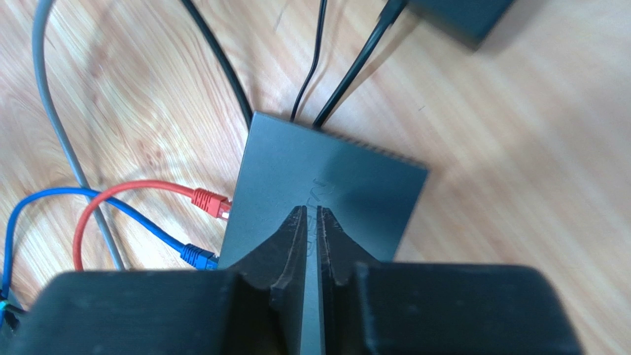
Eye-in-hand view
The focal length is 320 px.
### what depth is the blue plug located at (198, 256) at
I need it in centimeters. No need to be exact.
About 23 centimeters

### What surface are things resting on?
They are on a light surface with a wood-grain look.

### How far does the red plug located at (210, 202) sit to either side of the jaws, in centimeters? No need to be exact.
Left: 7 centimeters

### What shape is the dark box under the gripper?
It is a flat rectangular box.

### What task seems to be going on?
The gripper seems to be plugging in or unplugging cables on a device.

